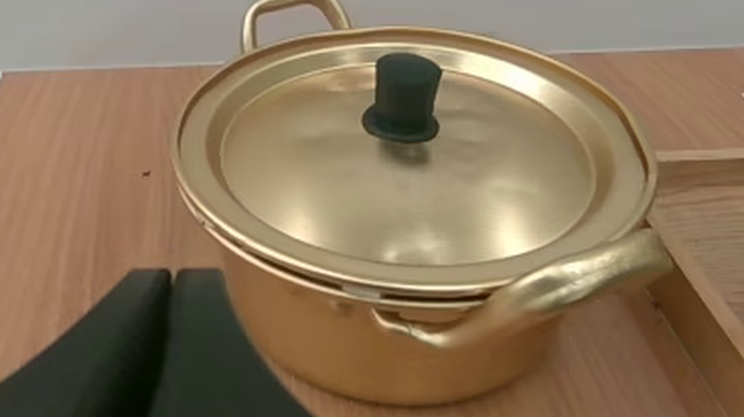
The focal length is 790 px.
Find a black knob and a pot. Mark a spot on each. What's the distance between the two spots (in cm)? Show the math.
Black knob: at (400, 118), depth ≈ 27.7 cm
Pot: at (414, 195), depth ≈ 25.7 cm
Gap across the image ≈ 2.5 cm
Depth gap = 27.7 − 25.7 = 2.0 cm
Distance = √(gap across the image² + depth gap²) = √(2.5² + 2.0²) = 3.2 cm
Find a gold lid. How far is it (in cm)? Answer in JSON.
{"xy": [536, 171], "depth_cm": 27.0}
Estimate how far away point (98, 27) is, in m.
0.486
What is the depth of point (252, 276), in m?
0.261
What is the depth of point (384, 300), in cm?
22.2
